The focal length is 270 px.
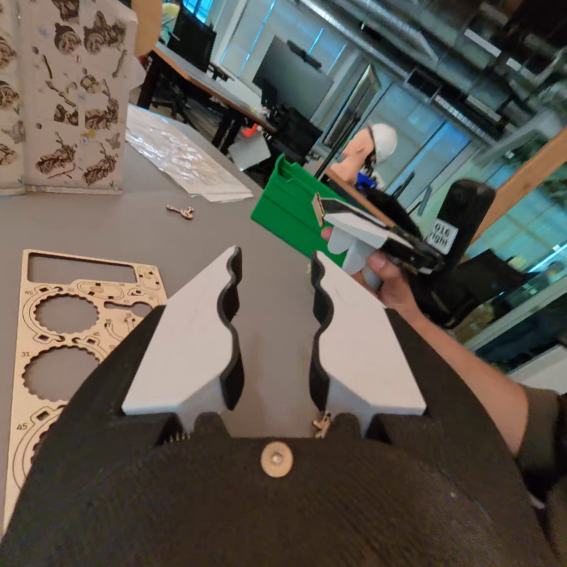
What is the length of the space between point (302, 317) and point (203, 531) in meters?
0.30

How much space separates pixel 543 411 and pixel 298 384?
0.31 metres

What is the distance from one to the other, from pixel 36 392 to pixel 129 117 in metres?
0.53

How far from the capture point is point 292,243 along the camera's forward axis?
1.639 feet

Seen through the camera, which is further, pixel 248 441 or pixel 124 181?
pixel 124 181

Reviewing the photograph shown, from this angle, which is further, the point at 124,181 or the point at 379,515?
the point at 124,181

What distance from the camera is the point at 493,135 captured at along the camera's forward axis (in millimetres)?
4526

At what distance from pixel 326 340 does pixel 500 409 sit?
0.39 m

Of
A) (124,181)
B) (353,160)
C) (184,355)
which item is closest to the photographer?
(184,355)

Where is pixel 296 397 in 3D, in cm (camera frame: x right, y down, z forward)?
(1.2, 10.2, 23.9)

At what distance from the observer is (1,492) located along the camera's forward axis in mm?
107

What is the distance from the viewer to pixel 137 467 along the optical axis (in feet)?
0.16

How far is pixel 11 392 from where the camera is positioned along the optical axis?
0.13 m

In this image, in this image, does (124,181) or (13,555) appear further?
(124,181)

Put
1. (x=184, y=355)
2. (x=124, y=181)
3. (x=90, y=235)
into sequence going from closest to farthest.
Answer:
1. (x=184, y=355)
2. (x=90, y=235)
3. (x=124, y=181)

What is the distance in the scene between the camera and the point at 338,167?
5.467ft

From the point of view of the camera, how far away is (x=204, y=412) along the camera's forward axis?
6.6 centimetres

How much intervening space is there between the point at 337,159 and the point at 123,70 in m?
3.50

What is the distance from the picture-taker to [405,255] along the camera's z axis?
267 mm

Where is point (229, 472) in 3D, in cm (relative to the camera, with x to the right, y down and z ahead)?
(-1.0, 3.5, 4.9)

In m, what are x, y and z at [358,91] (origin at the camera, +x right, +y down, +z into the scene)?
(0.303, -0.778, 1.063)

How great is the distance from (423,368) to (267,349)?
7.85 inches

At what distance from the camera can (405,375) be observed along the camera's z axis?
0.234 feet
